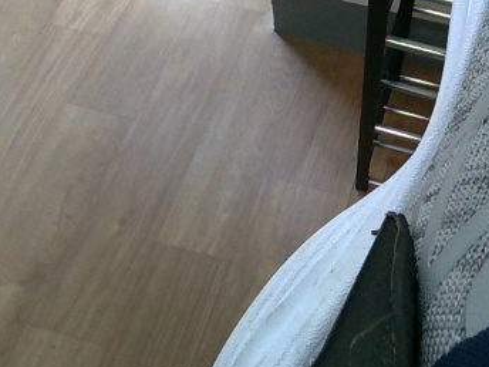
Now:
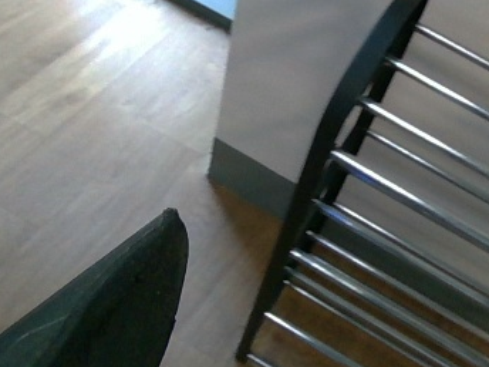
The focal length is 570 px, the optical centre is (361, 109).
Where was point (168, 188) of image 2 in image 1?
[240, 52]
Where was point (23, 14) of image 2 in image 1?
out of view
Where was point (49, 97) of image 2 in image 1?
out of view
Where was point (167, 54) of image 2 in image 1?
out of view
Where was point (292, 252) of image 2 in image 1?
[386, 41]
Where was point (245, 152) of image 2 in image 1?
out of view
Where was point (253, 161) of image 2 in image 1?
out of view
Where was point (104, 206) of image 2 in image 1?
[185, 84]
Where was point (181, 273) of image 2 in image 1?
on the gripper
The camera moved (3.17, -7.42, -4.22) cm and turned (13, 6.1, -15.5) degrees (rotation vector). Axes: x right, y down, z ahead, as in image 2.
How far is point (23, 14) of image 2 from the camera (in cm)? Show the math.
In image 1: out of view, so can't triangulate
Depth ≈ 100.1 cm
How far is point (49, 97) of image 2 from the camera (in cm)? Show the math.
In image 1: out of view, so can't triangulate
Depth ≈ 90.4 cm
